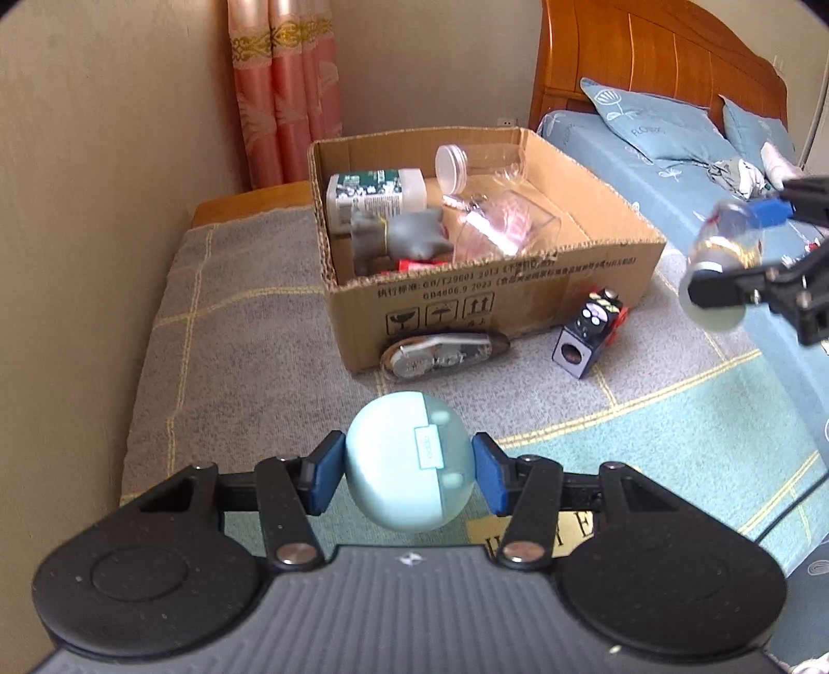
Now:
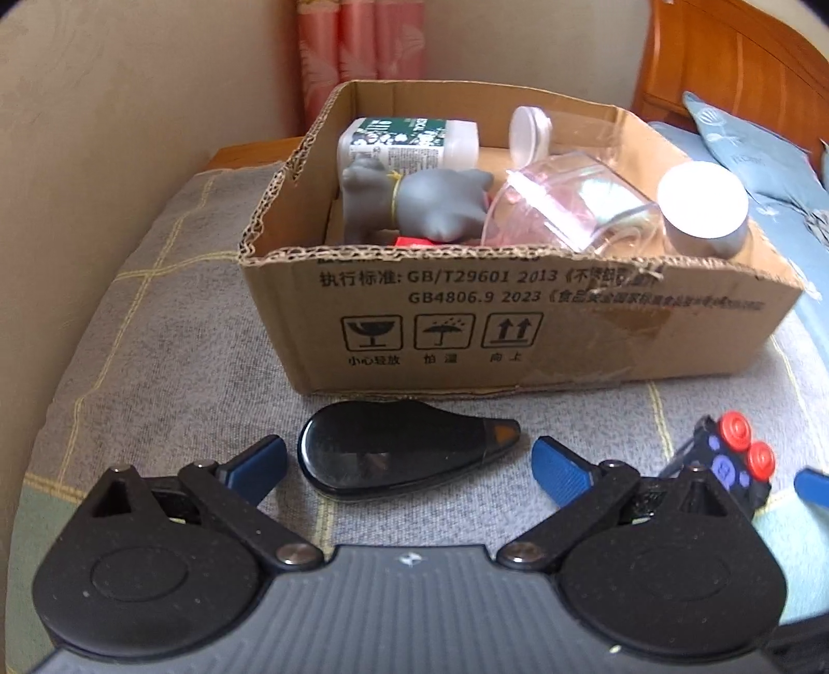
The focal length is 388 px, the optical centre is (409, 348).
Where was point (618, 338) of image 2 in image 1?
[540, 299]
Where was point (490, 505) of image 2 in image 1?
[487, 411]
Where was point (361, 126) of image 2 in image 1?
[339, 182]
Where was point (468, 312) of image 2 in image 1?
[454, 299]
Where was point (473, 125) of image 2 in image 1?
[418, 171]
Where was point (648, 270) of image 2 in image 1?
[548, 257]
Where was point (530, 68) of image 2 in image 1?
[435, 79]
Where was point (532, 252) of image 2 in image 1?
[484, 260]
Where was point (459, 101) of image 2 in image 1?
[398, 148]
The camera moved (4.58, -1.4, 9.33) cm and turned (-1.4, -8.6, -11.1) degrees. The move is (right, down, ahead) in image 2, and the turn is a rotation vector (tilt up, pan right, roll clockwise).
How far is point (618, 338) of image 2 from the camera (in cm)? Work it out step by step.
In image 1: (540, 299)
Lens distortion: too large to triangulate
Depth ≈ 13.6 cm
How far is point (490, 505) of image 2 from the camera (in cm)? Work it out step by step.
In image 1: (487, 411)
Lens distortion: too large to triangulate
Depth ≈ 13.7 cm
